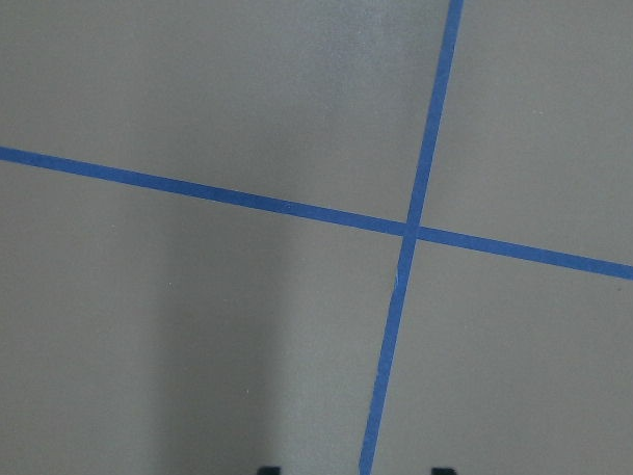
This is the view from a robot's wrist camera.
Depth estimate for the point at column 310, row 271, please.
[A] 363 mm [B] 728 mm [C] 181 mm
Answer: [A]
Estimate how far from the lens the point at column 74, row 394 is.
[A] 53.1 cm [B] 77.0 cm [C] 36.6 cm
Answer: [C]
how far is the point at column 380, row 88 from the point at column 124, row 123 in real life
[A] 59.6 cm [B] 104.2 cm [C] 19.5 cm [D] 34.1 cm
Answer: [C]
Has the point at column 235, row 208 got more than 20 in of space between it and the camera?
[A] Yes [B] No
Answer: [B]
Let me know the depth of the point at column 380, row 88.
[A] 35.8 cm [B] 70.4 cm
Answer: [A]
